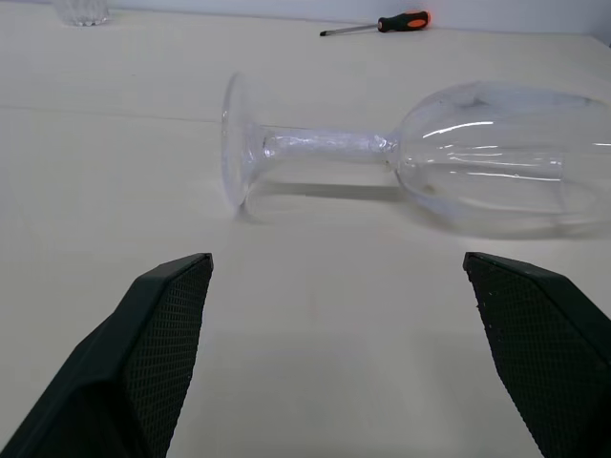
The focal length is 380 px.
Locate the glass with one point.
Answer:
[477,157]

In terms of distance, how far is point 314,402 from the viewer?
0.446ft

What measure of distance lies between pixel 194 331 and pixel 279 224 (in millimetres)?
125

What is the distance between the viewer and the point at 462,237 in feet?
0.661

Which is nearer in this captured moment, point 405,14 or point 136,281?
point 136,281

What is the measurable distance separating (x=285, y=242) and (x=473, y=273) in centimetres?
11.5

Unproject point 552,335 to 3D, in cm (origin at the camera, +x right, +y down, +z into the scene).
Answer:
(4.6, 1.9, 6.8)

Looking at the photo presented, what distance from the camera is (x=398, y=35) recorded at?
0.511 meters

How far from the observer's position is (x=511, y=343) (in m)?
0.081

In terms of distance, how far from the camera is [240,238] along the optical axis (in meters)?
0.202

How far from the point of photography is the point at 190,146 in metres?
0.266

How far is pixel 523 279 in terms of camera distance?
0.251ft

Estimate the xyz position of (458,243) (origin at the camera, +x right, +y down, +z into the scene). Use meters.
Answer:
(0.084, 0.007, 0.199)

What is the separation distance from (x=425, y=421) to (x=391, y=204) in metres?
0.120

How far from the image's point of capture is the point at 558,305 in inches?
2.66

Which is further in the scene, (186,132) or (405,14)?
(405,14)

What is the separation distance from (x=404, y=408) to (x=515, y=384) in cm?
6.4

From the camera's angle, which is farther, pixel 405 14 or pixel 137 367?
pixel 405 14
